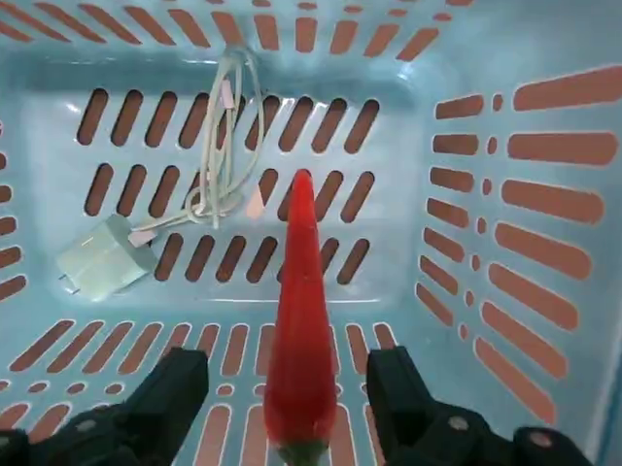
Say whether pixel (262, 112) is located less than 300 mm from the camera that shot this.
Yes
Say whether pixel (81, 255) is located less than 400 mm from the camera that shot this.
Yes
Say whether pixel (478, 154) is located less than 300 mm from the camera that shot this.
Yes
Say whether pixel (48, 73) is located less than 500 mm from the camera that shot this.
Yes
